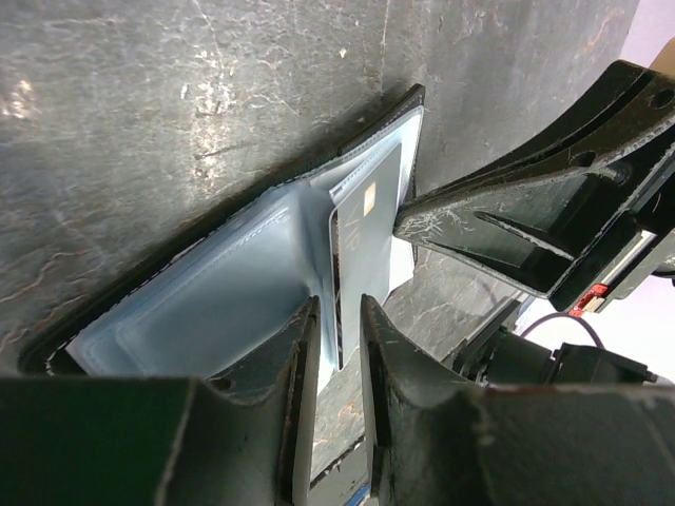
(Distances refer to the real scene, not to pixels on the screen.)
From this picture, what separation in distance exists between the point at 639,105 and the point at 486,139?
0.347 ft

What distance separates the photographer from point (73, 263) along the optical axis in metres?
0.090

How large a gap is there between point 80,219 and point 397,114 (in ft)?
0.366

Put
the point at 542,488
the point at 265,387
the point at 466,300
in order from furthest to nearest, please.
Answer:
the point at 466,300 → the point at 265,387 → the point at 542,488

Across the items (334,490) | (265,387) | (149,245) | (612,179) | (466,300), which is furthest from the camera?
(466,300)

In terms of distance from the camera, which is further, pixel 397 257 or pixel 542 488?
pixel 397 257

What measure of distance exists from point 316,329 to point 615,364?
383mm

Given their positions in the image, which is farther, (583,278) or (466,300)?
(466,300)

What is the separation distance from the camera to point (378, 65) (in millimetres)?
150

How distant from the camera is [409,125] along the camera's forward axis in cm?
16.1

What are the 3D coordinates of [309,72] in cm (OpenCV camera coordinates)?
(-1.0, -5.5, 12.5)

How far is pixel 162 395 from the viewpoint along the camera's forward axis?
3.3 centimetres

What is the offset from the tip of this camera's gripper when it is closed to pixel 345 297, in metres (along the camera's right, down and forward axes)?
(0.003, -0.002, 0.015)

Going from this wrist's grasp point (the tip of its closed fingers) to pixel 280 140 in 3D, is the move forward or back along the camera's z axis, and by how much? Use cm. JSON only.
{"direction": "back", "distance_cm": 2.4}

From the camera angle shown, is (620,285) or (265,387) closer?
(265,387)

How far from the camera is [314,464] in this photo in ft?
0.745

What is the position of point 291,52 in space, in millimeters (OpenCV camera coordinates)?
(-15, -58, 117)

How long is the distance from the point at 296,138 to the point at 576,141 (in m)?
0.121

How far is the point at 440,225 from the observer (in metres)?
0.183

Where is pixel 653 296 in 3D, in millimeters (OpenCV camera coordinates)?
(483, 66, 638)

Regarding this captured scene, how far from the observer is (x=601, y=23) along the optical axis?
403 millimetres

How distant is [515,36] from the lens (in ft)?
0.792

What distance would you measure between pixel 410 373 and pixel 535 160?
0.135m

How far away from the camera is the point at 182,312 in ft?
0.364

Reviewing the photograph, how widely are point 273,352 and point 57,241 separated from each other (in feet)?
0.168

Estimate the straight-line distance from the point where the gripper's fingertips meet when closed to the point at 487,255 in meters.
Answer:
0.088

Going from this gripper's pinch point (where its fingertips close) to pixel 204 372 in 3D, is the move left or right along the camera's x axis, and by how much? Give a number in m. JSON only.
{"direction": "left", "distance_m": 0.040}
